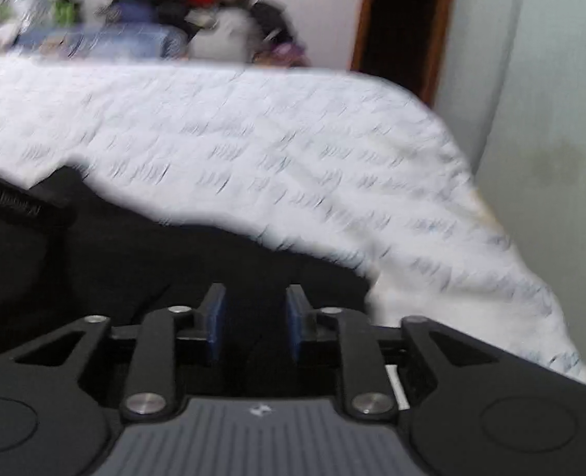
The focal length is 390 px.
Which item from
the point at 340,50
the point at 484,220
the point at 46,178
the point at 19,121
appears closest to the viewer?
the point at 46,178

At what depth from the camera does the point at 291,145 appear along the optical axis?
43.1 centimetres

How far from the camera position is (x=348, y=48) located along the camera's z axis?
2654 mm

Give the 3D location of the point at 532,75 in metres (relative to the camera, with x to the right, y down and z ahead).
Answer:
(0.548, -0.347, 0.690)

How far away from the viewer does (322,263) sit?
22.5 cm

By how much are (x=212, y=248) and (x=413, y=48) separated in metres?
3.647

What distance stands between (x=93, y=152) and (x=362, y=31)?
8.979 ft

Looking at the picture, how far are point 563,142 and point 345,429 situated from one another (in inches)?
29.17

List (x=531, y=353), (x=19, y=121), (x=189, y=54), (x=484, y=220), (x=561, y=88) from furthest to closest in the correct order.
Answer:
(x=189, y=54), (x=561, y=88), (x=19, y=121), (x=484, y=220), (x=531, y=353)

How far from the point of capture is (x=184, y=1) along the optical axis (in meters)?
1.984

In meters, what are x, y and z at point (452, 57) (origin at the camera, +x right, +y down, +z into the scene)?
(0.683, -0.735, 1.387)

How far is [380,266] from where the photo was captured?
0.873ft

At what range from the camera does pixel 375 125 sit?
0.513 m

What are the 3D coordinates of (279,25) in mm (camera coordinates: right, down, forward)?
(-77, -1472, 2393)

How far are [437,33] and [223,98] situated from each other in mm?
1426

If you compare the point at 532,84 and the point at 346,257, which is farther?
the point at 532,84

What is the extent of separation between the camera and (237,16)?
2228 millimetres

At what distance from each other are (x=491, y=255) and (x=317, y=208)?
0.155 metres

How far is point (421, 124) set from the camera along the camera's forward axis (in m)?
0.541

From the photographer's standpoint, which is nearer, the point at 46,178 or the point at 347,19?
the point at 46,178

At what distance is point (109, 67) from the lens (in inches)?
28.61

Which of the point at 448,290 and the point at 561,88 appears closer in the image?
the point at 448,290

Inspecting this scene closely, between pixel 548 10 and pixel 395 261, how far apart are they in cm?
77.7
